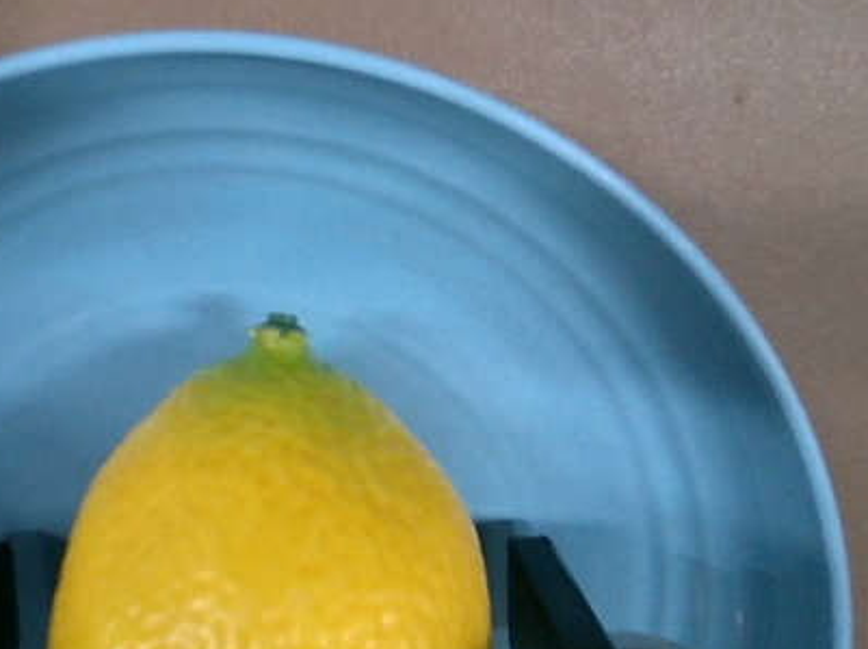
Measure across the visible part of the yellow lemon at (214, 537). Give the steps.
True size ≈ 5.3 cm
Edge pixels: (72, 537), (477, 537)
Size in pixels = 477 - 72 = 405 px
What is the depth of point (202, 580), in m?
0.096
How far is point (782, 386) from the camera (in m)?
0.120
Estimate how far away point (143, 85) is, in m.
0.123
